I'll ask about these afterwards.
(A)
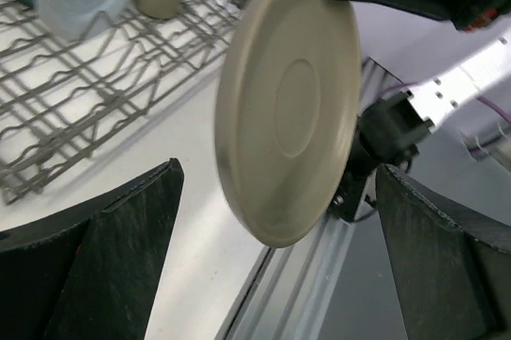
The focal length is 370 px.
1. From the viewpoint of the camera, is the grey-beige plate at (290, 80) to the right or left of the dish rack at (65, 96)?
right
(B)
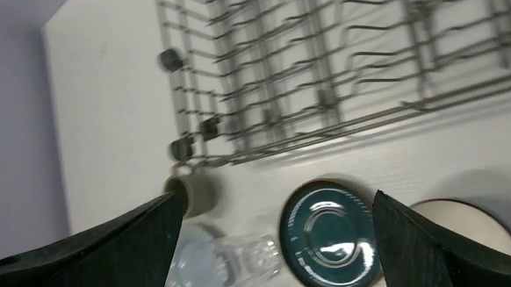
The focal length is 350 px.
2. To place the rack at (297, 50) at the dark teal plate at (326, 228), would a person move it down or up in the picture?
down
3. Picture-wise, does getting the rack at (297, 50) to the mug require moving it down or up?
down
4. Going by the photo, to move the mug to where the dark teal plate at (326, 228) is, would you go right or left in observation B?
right
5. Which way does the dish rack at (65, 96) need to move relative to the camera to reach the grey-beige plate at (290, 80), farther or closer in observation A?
closer
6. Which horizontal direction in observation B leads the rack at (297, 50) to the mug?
left
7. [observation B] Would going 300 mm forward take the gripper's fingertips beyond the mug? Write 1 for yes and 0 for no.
1
